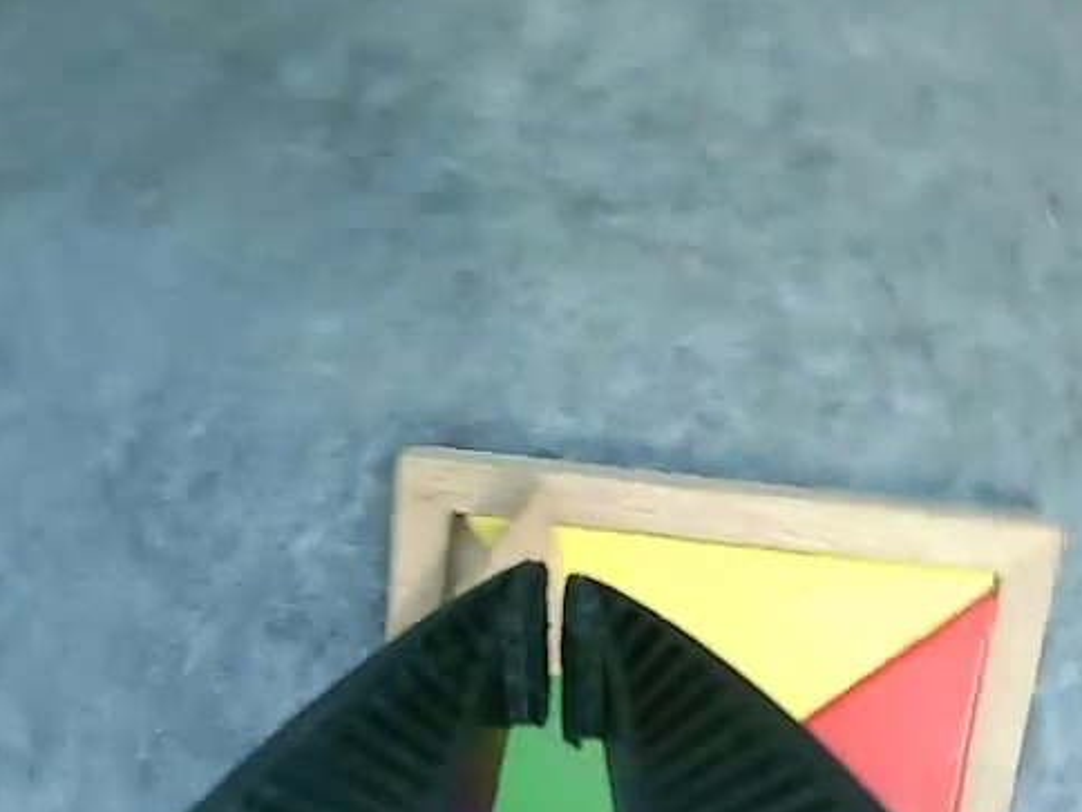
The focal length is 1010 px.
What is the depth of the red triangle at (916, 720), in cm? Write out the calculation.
Actual size ≈ 2.6 cm
Opposite edges: (829, 704), (970, 731)
Size in the image = √((970 - 829)² + (731 - 704)²) = 144 px
Distance from the camera = focal length × actual size / size in the image = 1010 × 2.6 / 144 = 18.2 cm
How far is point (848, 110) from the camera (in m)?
0.177
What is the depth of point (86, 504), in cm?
20.0
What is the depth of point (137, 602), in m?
0.202
